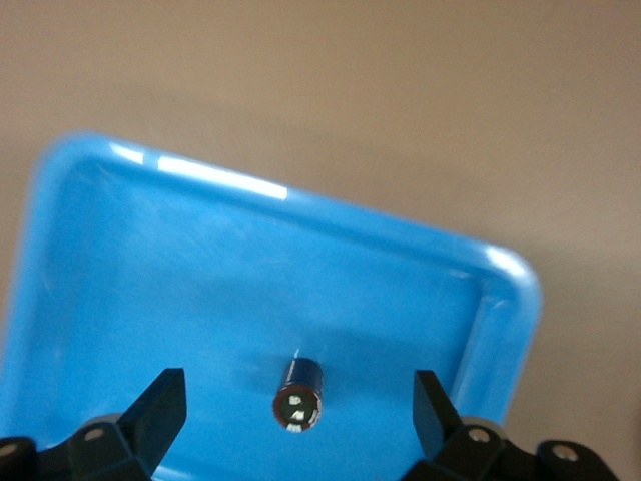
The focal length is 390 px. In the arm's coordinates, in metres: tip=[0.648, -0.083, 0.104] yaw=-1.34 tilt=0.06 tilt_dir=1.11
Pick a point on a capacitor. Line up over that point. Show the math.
Capacitor: pixel (298, 396)
Going straight down, the gripper lands at: (316, 325)
Gap right in the picture ≈ -0.007 m
Gap up in the picture ≈ -0.031 m
Picture right, in the arm's axes = (cos(yaw), sin(yaw)) = (cos(-1.34), sin(-1.34)) = (0.229, -0.973)
Picture up, in the arm's axes = (-sin(yaw), cos(yaw)) = (0.973, 0.229)
Move = gap right * picture right + gap up * picture up = -0.007 * (0.229, -0.973) + (-0.031) * (0.973, 0.229) = (-0.032, 0.000) m
Goal = tip + move = (0.648, -0.083) + (-0.032, 0.000) = (0.616, -0.083) m
Distance to move = sqrt((-0.032)^2 + 0.000^2) = 0.032 m
Already lined up (within 0.02 m)? 0.032 >= 0.02, so no
